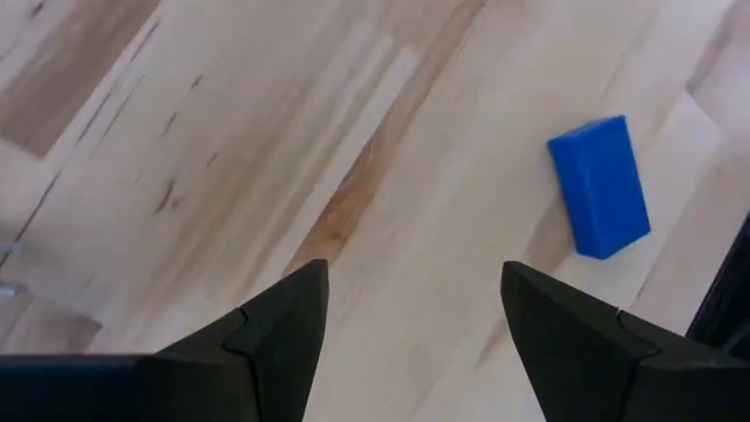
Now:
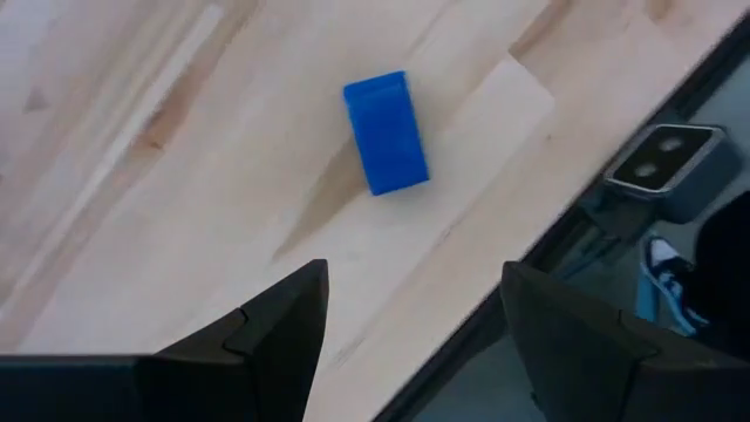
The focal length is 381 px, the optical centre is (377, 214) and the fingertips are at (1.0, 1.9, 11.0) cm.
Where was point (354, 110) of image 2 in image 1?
[568, 161]
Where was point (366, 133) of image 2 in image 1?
[585, 184]
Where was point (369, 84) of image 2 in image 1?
[584, 132]
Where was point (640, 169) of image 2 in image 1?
out of view
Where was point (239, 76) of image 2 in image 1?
[437, 139]
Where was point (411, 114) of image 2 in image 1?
[632, 157]
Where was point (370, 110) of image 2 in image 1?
[589, 159]
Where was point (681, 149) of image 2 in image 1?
out of view
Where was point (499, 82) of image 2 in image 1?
[678, 119]
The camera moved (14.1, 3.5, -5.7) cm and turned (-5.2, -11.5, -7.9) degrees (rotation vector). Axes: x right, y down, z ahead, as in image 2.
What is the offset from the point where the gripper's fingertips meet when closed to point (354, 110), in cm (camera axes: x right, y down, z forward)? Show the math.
Match in image 1: (568, 161)
Lens distortion: small
Without the rotation = (568, 161) rotated by (5.2, 11.5, 7.9) degrees = (689, 152)
Parallax in x = 689 - 354 = 335 px
Pixels from centre = 689 - 377 = 312 px
Depth = (focal length * move right - pixels from centre * move ahead) / parallax = (381 * 14.1 - 312 * (-5.7)) / 335 = (5372.1 - (-1778.4)) / 335 = 7150.5 / 335 = 21.3 cm
Right of the camera = (x - centre x) * depth / focal length = (354 - 377) * 21.3 / 381 = -1.3 cm
Down from the camera = (y - centre y) * depth / focal length = (110 - 214) * 21.3 / 381 = -5.8 cm
From the fingertips = (right, down, depth) - fingertips = (-1.3, -5.8, 21.3) - (1.0, 1.9, 11.0) = (-2.3, -7.7, 10.3) cm
Between the fingers? no
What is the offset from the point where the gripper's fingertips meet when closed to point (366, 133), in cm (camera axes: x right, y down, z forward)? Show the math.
Match in image 1: (585, 184)
Lens distortion: small
Without the rotation = (585, 184) rotated by (5.2, 11.5, 7.9) degrees = (706, 181)
Parallax in x = 706 - 366 = 340 px
Pixels from centre = 706 - 377 = 329 px
Depth = (focal length * move right - pixels from centre * move ahead) / parallax = (381 * 14.1 - 329 * (-5.7)) / 340 = (5372.1 - (-1875.3)) / 340 = 7247.4 / 340 = 21.3 cm
Right of the camera = (x - centre x) * depth / focal length = (366 - 377) * 21.3 / 381 = -0.6 cm
Down from the camera = (y - centre y) * depth / focal length = (133 - 214) * 21.3 / 381 = -4.5 cm
From the fingertips = (right, down, depth) - fingertips = (-0.6, -4.5, 21.3) - (1.0, 1.9, 11.0) = (-1.6, -6.4, 10.3) cm
Between the fingers? no
